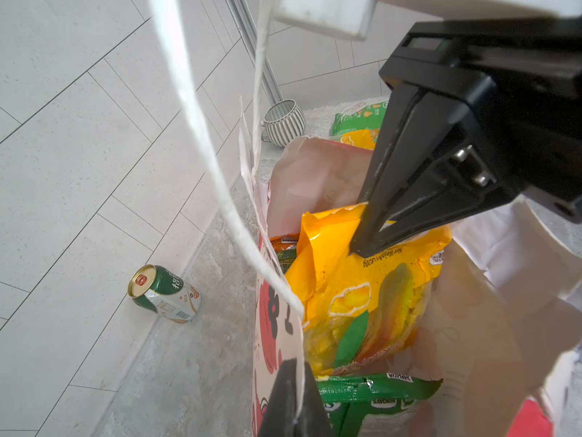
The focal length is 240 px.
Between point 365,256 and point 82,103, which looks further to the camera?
point 82,103

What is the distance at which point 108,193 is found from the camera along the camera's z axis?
1.404 ft

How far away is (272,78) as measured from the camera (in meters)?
0.78

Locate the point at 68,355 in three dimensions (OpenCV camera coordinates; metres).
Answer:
(-0.362, 0.208, 0.385)

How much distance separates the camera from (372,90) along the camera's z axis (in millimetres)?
700

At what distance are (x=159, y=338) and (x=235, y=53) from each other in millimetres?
664

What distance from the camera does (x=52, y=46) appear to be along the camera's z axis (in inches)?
14.24

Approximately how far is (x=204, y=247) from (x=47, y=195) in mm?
269

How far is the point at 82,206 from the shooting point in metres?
0.40

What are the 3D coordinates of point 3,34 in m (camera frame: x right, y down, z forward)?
(-0.365, -0.220, 0.321)

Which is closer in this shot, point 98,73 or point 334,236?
point 334,236

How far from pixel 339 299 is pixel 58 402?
0.50 metres

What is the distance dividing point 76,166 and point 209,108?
308mm

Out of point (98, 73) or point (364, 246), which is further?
point (98, 73)

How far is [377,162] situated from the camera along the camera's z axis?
0.14m

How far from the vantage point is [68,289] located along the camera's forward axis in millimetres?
384

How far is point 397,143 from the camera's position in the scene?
13.0 centimetres

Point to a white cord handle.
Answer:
(195, 114)
